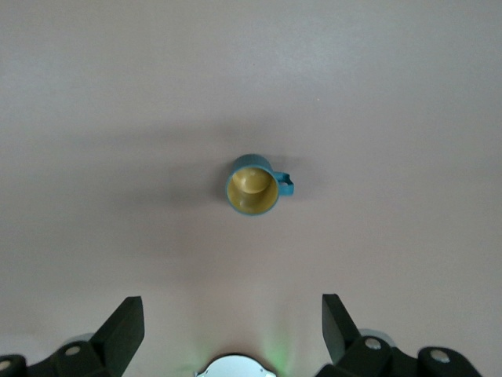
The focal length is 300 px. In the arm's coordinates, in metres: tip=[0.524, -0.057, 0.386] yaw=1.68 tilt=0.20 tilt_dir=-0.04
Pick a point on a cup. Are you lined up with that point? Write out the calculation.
Cup: at (255, 188)
Going straight down, the gripper lands at: (250, 159)
Gap right in the picture ≈ 0.007 m
Gap up in the picture ≈ -0.061 m
Picture right, in the arm's axes = (cos(yaw), sin(yaw)) = (cos(1.68), sin(1.68)) = (-0.109, 0.994)
Picture up, in the arm's axes = (-sin(yaw), cos(yaw)) = (-0.994, -0.109)
Move = gap right × picture right + gap up × picture up = 0.007 × (-0.109, 0.994) + (-0.061) × (-0.994, -0.109) = (0.060, 0.014) m
New position = tip + move = (0.524, -0.057) + (0.060, 0.014) = (0.584, -0.043) m
Distance to move = √(0.060² + 0.014²) = 0.062 m
Lined up (within 0.02 m)? 0.062 ≥ 0.02, so no
